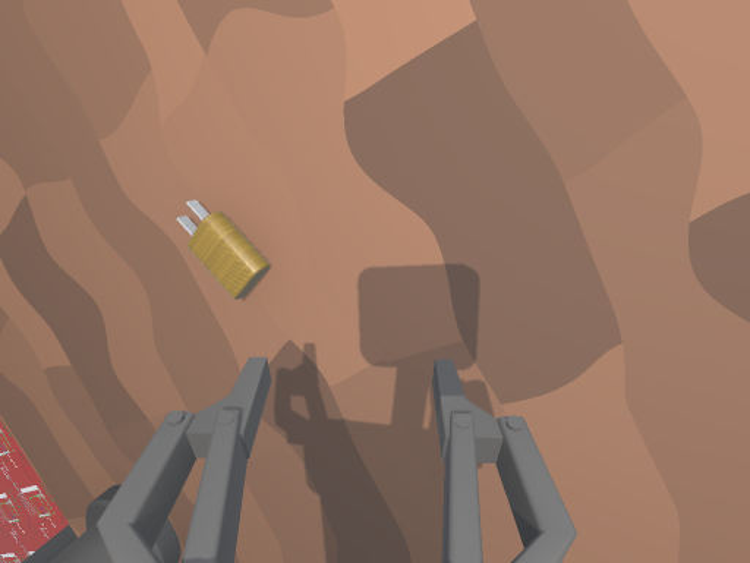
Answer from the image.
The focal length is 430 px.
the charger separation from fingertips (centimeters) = 11.1
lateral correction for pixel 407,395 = right
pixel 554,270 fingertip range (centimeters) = 9.5
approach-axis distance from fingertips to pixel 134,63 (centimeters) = 14.5
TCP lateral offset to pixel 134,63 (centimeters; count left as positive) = +12.2
